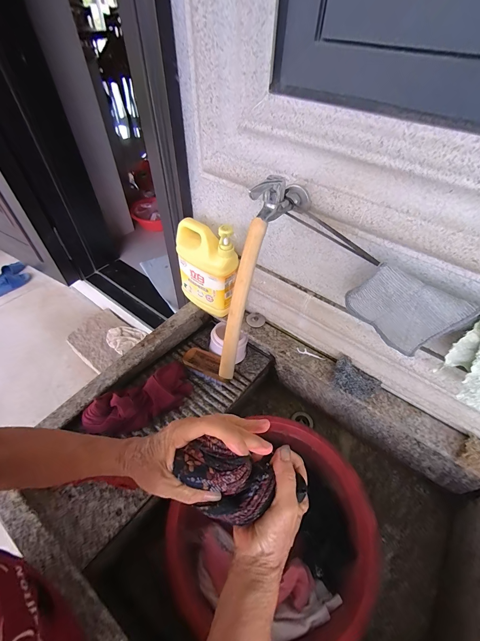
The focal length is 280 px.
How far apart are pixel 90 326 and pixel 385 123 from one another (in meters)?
1.53

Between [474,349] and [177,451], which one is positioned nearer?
[177,451]

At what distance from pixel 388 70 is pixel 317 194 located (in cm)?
16.5

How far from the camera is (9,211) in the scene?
1.41m

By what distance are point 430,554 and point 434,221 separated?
66.3 cm

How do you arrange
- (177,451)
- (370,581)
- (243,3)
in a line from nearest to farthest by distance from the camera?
(177,451), (243,3), (370,581)

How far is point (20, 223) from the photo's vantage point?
1.46 meters

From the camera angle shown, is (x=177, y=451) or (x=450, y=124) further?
(x=450, y=124)

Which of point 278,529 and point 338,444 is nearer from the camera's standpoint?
point 278,529

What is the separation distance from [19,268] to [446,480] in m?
2.42

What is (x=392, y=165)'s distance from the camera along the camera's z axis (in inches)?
13.46

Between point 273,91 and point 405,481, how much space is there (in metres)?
0.82

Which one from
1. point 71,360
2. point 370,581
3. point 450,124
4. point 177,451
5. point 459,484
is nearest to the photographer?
point 177,451

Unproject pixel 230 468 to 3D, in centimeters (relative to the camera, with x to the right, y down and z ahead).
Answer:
(-0.8, 13.5, 25.2)

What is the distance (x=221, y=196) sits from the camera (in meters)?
0.56

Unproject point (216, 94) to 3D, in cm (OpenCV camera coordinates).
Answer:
(-3.5, -34.4, 42.1)

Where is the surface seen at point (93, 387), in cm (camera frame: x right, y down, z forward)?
(-30.3, 13.9, 57.3)

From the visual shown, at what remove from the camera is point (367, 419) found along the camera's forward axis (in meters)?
0.67

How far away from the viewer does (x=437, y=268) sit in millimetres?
396

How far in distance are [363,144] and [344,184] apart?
0.186 ft

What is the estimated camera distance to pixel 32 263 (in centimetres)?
175.5

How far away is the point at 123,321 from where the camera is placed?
148.6 centimetres

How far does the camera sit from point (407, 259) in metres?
0.41
